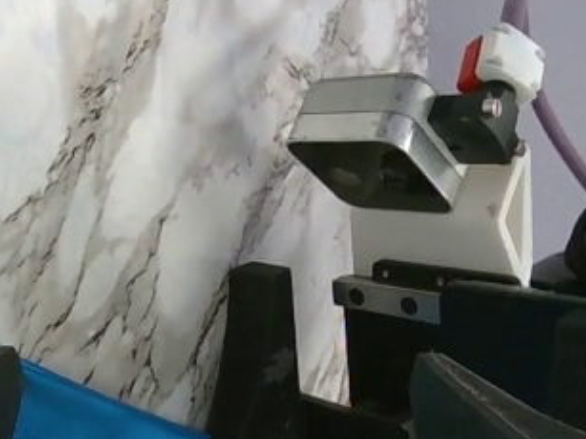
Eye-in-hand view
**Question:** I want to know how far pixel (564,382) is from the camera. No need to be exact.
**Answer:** About 7 inches.

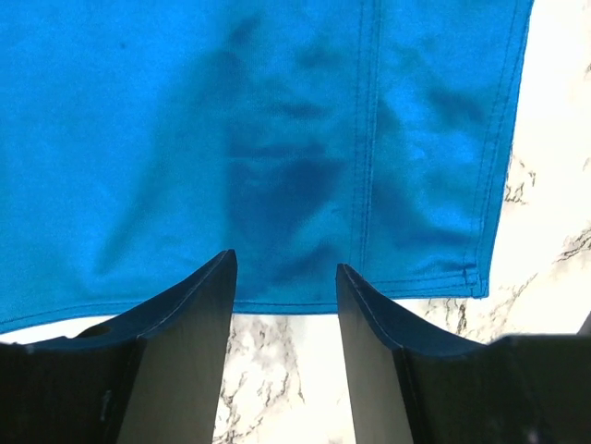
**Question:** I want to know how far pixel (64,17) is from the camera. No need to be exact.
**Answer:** About 6 inches.

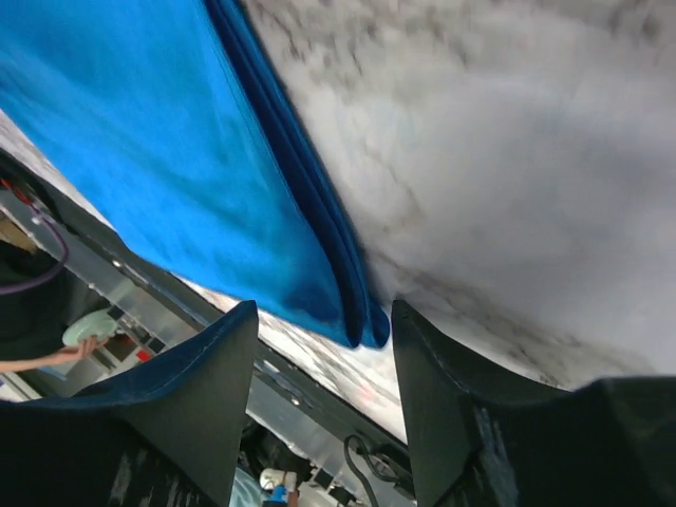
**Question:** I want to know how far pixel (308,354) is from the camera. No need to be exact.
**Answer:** About 11 inches.

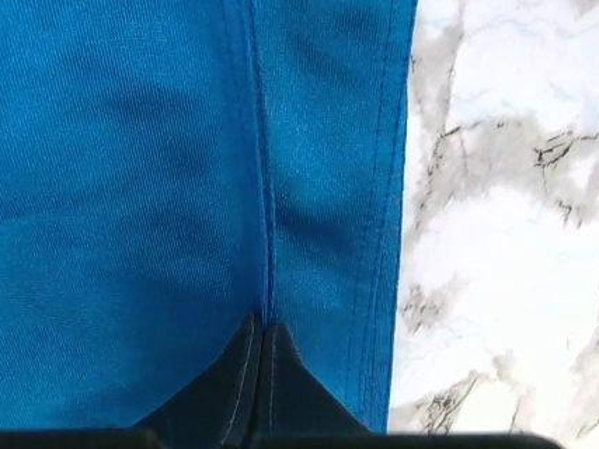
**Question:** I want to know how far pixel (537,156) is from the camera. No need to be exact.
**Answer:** About 6 inches.

